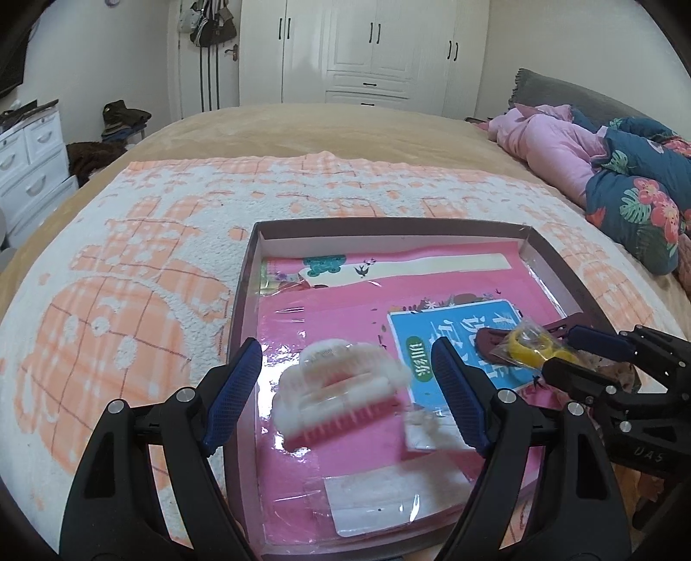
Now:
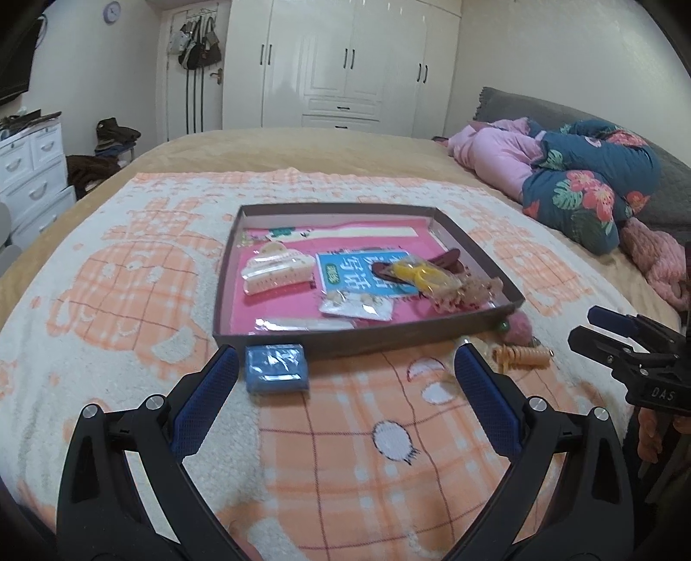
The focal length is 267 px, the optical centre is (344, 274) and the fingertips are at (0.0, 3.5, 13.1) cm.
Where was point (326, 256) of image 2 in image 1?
[404, 319]
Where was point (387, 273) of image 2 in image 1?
[498, 354]
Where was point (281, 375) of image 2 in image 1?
out of view
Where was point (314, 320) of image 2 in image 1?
[405, 482]
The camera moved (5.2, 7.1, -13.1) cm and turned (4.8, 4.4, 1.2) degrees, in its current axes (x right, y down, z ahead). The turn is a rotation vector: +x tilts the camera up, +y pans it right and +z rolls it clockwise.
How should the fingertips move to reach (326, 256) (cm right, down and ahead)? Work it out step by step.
Same point in image 1: (404, 319)
Lens distortion: small
With the camera's turn undone = (404, 319) rotated by (-4.8, -4.4, -1.2) degrees = (385, 341)
Parallax in y = 341 - 256 = 85 px
Pixels from centre = 341 - 274 = 67 px
Depth = (focal length · move down - pixels from centre · move ahead) / parallax = (267 · 7.1 - 67 · (-13.1)) / 85 = (1895.7 - (-877.7)) / 85 = 2773.4 / 85 = 32.6 cm
Right of the camera = (x - centre x) · depth / focal length = (326 - 344) · 32.6 / 267 = -2.2 cm
Down from the camera = (y - centre y) · depth / focal length = (256 - 274) · 32.6 / 267 = -2.2 cm
From the fingertips = (right, down, depth) - fingertips = (-2.2, -2.2, 32.6) - (0.0, 3.5, 13.1) = (-2.2, -5.7, 19.5) cm
Would the fingertips close on that exact spot? no
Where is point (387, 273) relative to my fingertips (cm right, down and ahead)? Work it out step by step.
Same point in image 1: (498, 354)
Lens distortion: too large to triangulate
Depth by eye ≈ 29.5 cm
Right of the camera = (x - centre x) · depth / focal length = (387 - 344) · 29.5 / 267 = 4.8 cm
Down from the camera = (y - centre y) · depth / focal length = (273 - 274) · 29.5 / 267 = -0.1 cm
From the fingertips = (right, down, depth) - fingertips = (4.8, -0.1, 29.5) - (0.0, 3.5, 13.1) = (4.8, -3.6, 16.4) cm
Would the fingertips close on that exact spot? no
